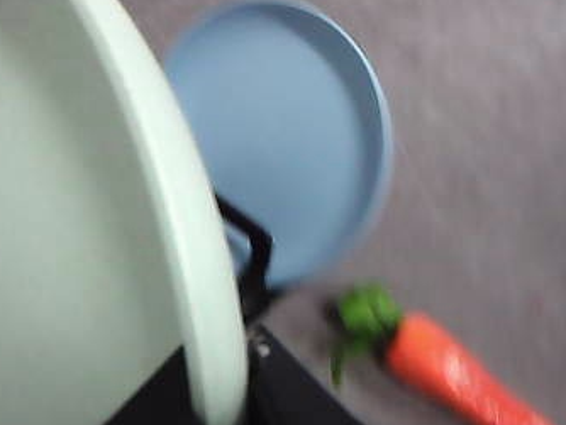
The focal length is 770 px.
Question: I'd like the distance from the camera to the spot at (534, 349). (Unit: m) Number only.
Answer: 0.557

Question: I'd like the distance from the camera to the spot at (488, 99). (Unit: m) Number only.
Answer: 0.744

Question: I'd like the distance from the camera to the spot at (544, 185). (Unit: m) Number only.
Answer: 0.669

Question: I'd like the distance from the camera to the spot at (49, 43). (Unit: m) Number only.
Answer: 0.164

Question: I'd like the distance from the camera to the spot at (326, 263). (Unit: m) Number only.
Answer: 0.522

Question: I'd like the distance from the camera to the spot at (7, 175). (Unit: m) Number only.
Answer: 0.178

